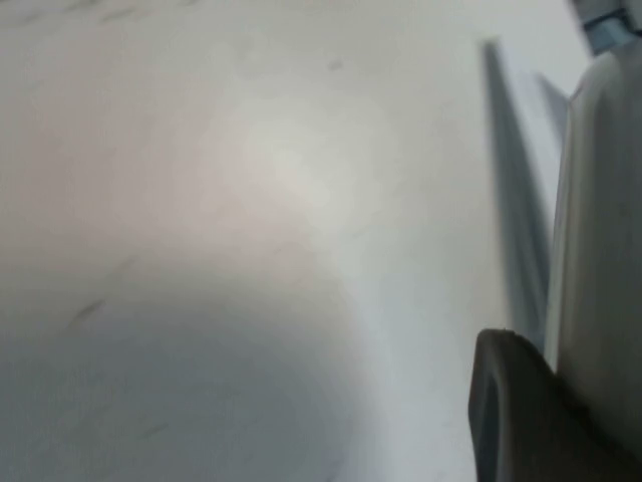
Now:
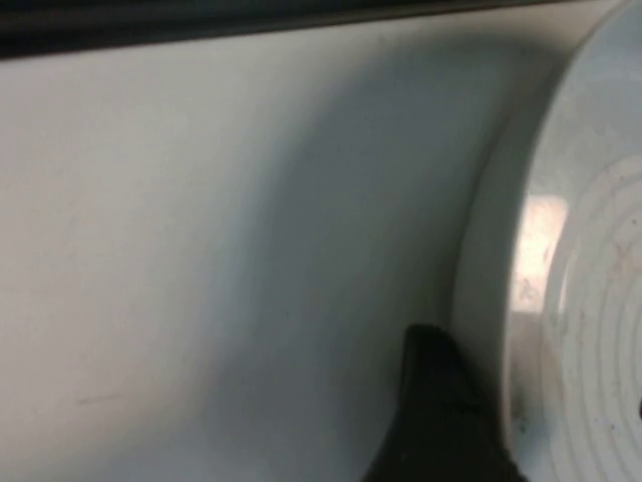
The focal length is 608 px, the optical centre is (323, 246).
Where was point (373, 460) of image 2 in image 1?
on the gripper
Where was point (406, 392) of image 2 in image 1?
on the gripper
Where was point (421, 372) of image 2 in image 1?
on the gripper
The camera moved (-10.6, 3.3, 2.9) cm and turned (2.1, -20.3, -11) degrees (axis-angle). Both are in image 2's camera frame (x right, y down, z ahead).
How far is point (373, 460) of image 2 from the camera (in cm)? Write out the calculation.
In image 1: it moves with the camera, so can't triangulate
Estimated depth ~ 6.8 cm
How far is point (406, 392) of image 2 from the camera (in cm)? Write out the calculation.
In image 1: it moves with the camera, so can't triangulate
Estimated depth ~ 8.9 cm
